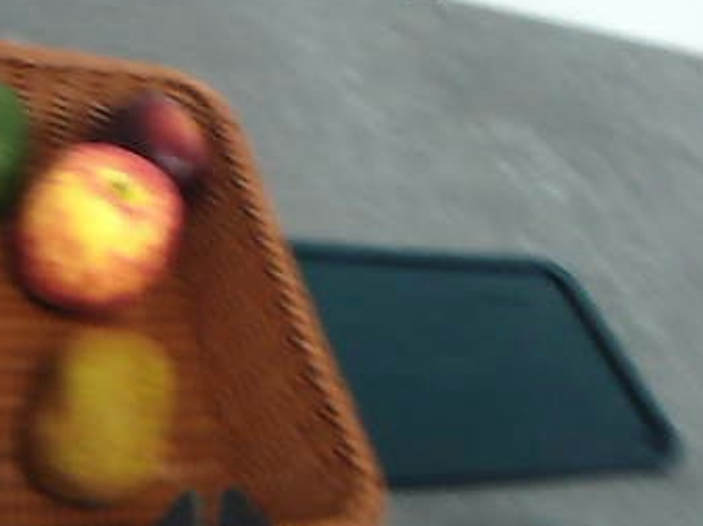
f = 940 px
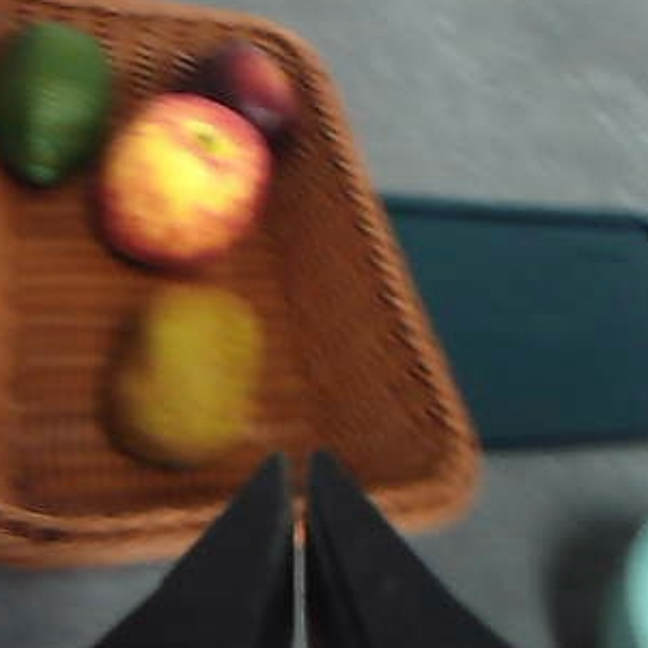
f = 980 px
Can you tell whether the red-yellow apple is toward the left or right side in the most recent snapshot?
left

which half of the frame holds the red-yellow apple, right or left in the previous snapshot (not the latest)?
left

